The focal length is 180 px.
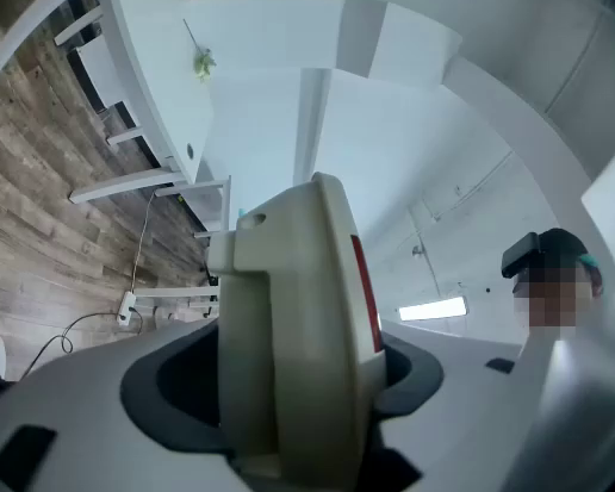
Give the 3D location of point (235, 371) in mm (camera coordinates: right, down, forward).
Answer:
(-34, 63, 76)

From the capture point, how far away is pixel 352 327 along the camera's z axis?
0.07 metres

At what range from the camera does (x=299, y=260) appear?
76 millimetres

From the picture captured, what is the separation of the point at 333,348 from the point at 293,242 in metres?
0.05

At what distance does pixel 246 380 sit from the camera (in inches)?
2.93

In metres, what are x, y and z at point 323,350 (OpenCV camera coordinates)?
(0.007, 0.042, 0.067)

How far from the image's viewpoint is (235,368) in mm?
77

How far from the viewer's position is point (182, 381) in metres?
0.06

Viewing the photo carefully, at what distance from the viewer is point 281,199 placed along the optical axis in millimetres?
84

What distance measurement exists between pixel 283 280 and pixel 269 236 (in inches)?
0.83

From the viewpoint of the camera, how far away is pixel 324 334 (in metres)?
0.07

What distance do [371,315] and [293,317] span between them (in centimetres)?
3.2

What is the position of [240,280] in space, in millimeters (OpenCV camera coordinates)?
(-33, 18, 86)

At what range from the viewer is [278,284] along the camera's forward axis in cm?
7.6

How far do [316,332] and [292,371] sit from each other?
0.02m

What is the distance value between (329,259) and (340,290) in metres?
0.01

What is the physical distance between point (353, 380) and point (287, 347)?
29mm

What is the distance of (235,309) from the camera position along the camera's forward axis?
0.08 metres
